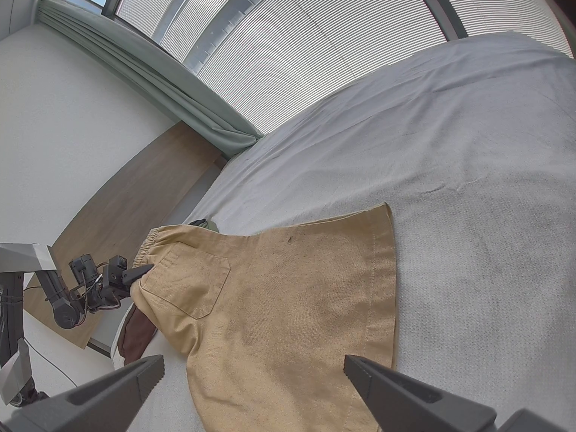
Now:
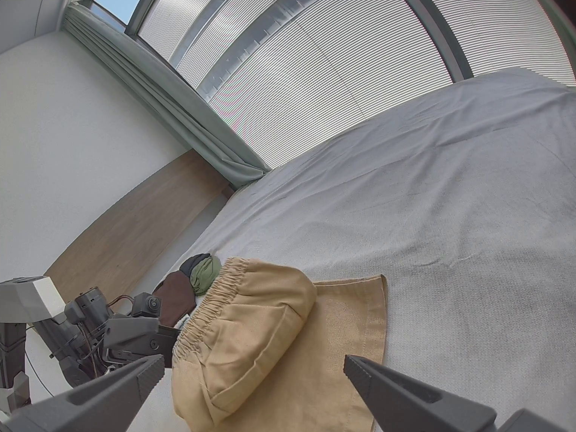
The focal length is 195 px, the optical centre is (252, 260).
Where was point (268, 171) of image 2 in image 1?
[261, 137]
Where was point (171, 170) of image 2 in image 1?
[161, 144]
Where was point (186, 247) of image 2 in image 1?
[183, 218]
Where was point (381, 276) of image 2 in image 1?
[385, 204]
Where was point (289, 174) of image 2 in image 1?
[282, 135]
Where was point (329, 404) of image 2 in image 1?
[339, 344]
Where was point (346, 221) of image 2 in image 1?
[343, 165]
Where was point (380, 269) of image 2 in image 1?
[382, 200]
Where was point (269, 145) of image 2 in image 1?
[261, 111]
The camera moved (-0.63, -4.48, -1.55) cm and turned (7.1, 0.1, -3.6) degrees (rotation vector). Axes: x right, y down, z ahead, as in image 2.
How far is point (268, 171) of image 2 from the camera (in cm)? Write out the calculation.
Match in image 1: (261, 137)
Lens distortion: too large to triangulate
Depth by eye ≈ 126.4 cm
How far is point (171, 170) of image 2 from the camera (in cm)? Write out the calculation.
Match in image 1: (161, 144)
Lens distortion: too large to triangulate
Depth by eye ≈ 116.8 cm
